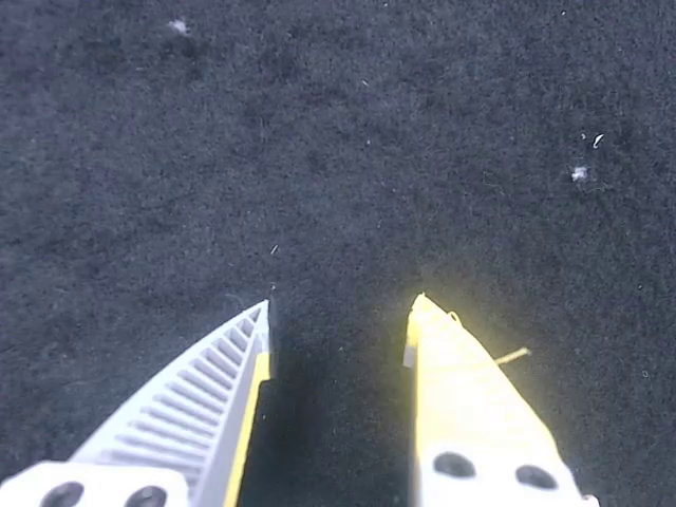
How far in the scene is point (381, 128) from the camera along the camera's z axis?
16.2cm

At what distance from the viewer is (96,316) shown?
5.19 inches

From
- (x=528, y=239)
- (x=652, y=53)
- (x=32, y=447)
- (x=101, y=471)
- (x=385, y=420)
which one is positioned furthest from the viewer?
(x=652, y=53)

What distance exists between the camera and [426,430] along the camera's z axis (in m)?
0.085

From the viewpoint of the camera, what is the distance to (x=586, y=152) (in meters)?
0.190

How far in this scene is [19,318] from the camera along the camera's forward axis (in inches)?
4.97

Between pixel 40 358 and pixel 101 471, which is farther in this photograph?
pixel 40 358

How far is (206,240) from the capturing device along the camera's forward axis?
14.2cm

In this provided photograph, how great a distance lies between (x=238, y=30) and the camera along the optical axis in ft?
0.484

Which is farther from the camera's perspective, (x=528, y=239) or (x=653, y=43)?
(x=653, y=43)

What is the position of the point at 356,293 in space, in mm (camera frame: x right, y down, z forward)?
(10, 15, 156)

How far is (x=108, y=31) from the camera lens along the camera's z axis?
136 millimetres

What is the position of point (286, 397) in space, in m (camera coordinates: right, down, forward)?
(-0.012, 0.046, 0.147)

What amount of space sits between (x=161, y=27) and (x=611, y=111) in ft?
0.567

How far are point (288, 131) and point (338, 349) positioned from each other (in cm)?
7.1

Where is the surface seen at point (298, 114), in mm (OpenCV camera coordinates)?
(-9, -42, 152)

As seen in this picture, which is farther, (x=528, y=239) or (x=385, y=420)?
(x=528, y=239)

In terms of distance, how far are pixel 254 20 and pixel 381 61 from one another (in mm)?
44

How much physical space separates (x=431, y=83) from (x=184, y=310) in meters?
0.113

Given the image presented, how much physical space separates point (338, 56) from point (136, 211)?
0.265ft

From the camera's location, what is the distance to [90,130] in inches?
5.26

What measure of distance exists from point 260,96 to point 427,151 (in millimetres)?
60

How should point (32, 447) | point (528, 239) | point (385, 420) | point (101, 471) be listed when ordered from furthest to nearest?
point (528, 239)
point (385, 420)
point (32, 447)
point (101, 471)
